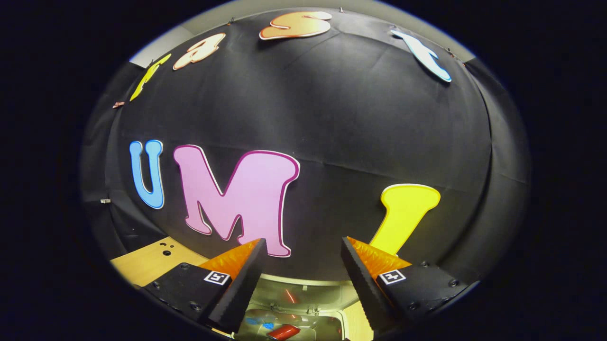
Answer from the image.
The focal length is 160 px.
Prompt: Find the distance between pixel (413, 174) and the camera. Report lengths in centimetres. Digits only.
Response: 24.5

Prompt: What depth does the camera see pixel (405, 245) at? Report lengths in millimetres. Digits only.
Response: 291

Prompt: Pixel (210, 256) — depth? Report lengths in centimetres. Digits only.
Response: 45.9

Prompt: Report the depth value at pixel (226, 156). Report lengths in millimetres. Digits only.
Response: 291

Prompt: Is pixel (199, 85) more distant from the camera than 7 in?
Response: Yep

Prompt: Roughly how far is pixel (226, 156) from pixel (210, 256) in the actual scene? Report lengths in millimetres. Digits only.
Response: 517

